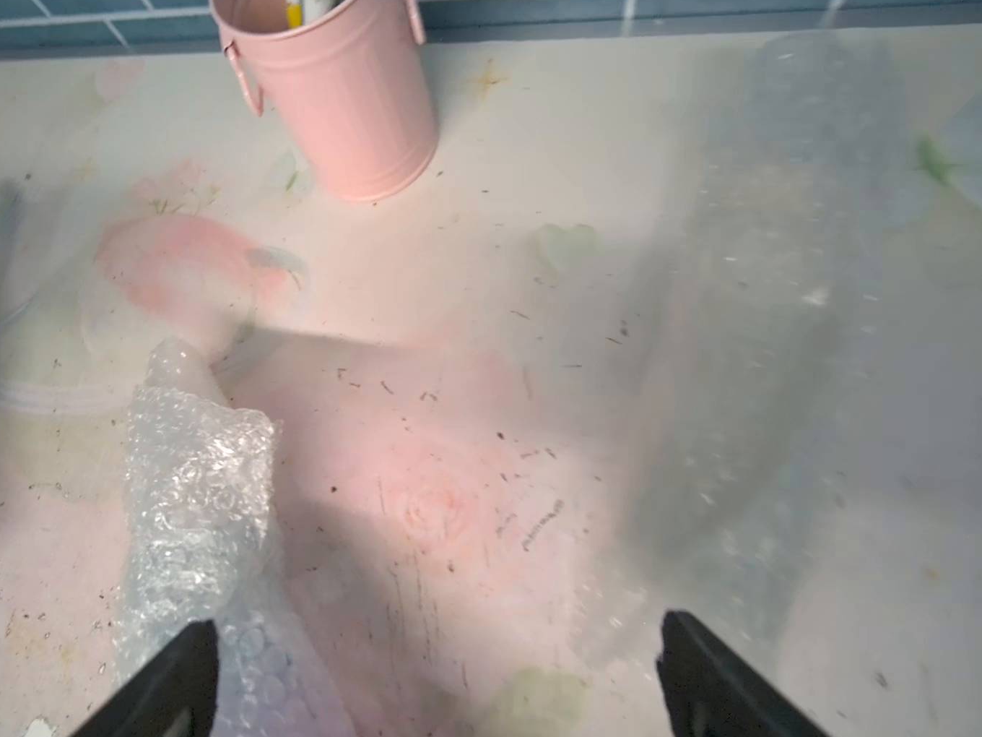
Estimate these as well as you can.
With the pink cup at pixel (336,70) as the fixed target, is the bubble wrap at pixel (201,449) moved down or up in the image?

up

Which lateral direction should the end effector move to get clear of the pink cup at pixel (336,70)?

right

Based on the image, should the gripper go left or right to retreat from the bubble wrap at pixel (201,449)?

right

